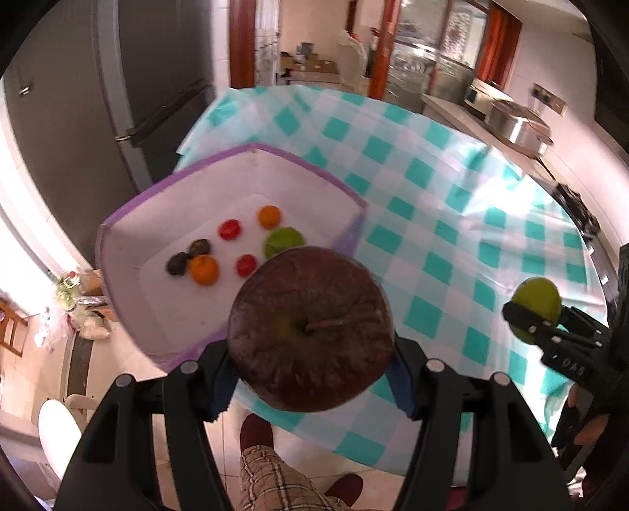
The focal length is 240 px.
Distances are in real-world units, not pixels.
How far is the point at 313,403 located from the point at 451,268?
41.6 cm

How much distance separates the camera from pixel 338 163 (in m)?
0.527

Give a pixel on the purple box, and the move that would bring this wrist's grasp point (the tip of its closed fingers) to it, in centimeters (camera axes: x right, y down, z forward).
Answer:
[236, 157], offset (-13.2, -21.1, 24.5)

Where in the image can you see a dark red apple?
(310, 326)

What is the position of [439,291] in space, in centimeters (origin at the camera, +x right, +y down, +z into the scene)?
(21.1, 5.2, 36.6)

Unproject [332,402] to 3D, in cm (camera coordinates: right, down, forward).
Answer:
(0.7, 5.0, 7.5)

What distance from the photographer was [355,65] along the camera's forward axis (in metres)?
1.617

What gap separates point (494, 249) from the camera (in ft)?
1.382

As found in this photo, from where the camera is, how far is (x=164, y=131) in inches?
22.53

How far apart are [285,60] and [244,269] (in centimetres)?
478.7

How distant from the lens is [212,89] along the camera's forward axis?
903mm

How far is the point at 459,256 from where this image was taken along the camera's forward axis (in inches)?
16.54

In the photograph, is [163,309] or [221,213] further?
[221,213]

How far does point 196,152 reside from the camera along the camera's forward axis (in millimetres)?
354

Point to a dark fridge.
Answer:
[118, 98]

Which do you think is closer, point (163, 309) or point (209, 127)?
point (163, 309)

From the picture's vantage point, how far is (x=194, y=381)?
6.9 centimetres

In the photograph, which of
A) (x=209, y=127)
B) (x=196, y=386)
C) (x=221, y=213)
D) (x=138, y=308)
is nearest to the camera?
(x=196, y=386)

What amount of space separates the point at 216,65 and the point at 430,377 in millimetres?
1323

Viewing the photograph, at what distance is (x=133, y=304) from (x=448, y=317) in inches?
17.92
